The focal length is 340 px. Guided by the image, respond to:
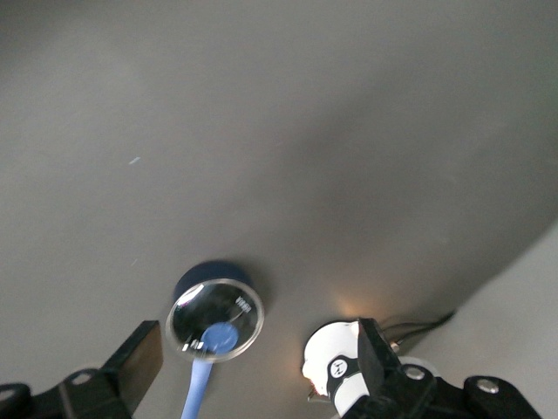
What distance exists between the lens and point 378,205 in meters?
0.72

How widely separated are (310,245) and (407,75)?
383 mm

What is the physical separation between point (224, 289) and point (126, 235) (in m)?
0.20

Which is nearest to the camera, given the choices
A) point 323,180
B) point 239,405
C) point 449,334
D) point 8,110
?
point 8,110

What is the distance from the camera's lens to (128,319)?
655mm

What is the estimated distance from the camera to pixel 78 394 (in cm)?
14.7

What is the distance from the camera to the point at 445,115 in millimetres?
694

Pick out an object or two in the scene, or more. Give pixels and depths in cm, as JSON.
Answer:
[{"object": "saucepan", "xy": [215, 317], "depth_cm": 61.8}]

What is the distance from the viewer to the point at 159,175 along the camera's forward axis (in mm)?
586

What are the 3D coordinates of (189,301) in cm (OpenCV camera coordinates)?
(-16.2, 15.5, 59.3)

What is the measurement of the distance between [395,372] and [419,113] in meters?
0.62

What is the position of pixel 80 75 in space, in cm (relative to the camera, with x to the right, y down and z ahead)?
(-30.6, -20.9, 50.9)

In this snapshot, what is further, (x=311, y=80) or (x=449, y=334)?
(x=449, y=334)

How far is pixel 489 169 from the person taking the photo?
0.77m

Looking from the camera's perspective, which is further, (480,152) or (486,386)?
(480,152)

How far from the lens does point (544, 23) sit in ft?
2.24

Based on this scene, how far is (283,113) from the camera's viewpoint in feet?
1.99

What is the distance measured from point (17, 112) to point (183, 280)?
376 millimetres
